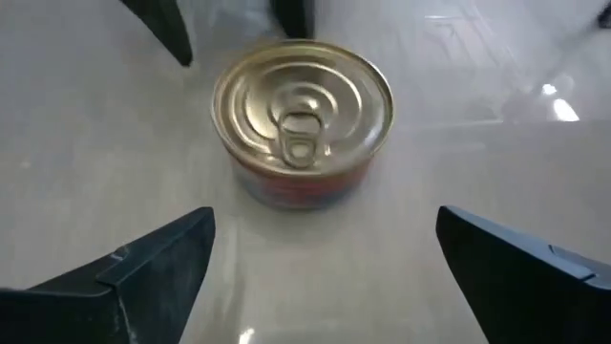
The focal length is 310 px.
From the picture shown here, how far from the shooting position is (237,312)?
0.458 feet

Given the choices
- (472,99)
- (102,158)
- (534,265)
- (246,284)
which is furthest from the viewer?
(472,99)

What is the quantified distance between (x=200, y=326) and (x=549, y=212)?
0.195m

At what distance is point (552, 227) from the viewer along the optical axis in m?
0.170

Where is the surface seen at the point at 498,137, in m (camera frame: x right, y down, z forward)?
(0.128, -0.024, 0.202)

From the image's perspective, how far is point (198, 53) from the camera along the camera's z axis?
9.03 inches

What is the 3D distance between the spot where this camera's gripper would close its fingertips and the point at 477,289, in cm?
4.7

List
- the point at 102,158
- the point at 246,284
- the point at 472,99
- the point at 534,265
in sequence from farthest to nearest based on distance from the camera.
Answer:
the point at 472,99 → the point at 102,158 → the point at 246,284 → the point at 534,265

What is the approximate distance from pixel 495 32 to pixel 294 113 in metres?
0.228

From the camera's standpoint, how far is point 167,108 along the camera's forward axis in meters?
0.200

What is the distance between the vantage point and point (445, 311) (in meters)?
0.144

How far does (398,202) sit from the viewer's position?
173mm

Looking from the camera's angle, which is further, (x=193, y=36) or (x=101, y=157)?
(x=193, y=36)

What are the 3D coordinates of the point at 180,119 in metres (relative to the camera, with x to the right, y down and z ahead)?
(-0.079, -0.034, 0.196)

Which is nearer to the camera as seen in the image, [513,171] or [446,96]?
[513,171]

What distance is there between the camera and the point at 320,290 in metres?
0.147

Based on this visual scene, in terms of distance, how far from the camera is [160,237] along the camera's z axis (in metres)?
0.079

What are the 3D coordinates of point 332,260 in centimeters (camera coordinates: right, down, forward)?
(1.4, 4.4, 15.4)

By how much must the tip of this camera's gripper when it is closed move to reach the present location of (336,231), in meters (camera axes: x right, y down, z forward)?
(0.006, 0.012, 0.053)

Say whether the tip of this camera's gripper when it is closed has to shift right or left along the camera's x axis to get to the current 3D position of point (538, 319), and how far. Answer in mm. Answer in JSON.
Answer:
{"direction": "right", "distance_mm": 42}

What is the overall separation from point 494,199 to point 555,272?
4.98 inches

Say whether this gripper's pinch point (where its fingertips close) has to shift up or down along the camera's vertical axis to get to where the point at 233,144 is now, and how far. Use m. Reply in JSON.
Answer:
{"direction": "up", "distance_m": 0.031}

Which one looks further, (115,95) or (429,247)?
(115,95)

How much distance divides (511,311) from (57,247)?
0.188 m

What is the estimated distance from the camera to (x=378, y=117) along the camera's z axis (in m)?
0.146

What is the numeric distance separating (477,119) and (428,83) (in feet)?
0.142

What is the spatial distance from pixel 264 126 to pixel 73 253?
11.3 centimetres
